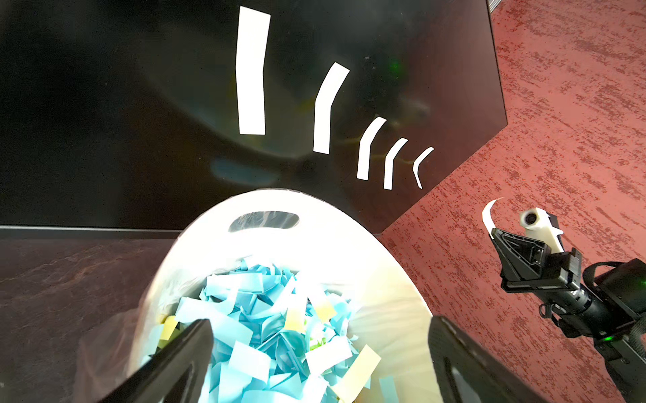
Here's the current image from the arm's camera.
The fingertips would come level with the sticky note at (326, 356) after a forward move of 7.1 centimeters.
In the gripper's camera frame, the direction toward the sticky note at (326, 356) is down.
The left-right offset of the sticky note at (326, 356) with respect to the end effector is 0.5 centimeters right.
